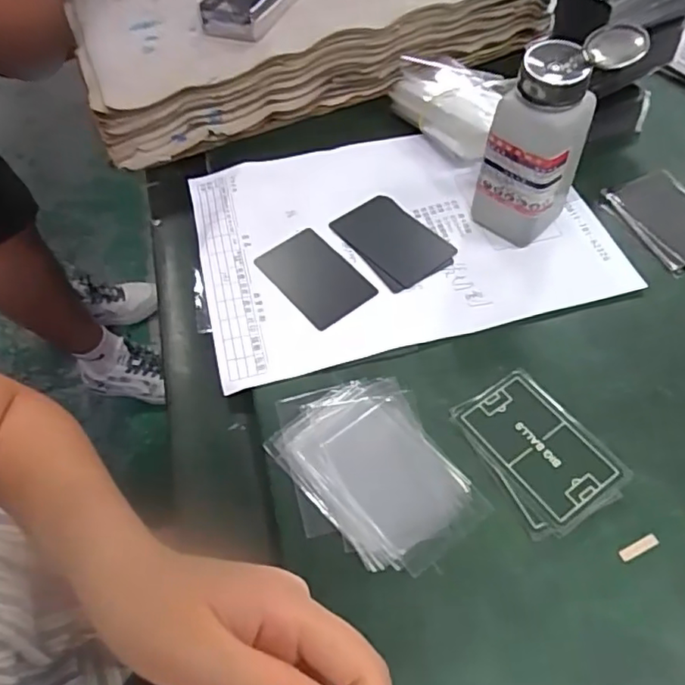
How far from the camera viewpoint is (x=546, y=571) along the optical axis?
307mm

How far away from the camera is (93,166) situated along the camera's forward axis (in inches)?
72.69

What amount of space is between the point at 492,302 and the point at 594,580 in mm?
183

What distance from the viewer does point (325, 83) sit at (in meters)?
0.514

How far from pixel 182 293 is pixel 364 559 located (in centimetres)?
24.0

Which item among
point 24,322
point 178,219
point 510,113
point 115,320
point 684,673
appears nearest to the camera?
point 684,673

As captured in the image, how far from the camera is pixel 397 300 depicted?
41.0 cm

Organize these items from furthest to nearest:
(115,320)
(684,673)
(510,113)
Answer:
(115,320) > (510,113) > (684,673)

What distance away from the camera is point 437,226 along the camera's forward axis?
449 millimetres

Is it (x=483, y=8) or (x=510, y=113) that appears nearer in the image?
(x=510, y=113)

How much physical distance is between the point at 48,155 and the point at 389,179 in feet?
5.557

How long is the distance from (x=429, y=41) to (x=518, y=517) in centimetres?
42.4

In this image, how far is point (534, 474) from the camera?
0.333 m

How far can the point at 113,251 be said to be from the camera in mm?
1538

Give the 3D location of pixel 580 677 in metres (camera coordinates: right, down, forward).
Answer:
(0.113, 0.160, 0.280)

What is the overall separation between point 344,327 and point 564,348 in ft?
0.475

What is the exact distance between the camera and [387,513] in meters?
0.322

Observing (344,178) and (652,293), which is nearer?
(652,293)

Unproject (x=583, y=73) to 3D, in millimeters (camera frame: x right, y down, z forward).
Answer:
(139, -155, 335)

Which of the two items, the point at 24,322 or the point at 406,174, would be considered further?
the point at 24,322

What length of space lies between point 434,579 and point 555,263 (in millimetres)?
239

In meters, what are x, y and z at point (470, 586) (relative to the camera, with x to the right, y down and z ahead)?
(0.066, 0.126, 0.304)

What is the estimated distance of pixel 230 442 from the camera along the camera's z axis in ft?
1.205
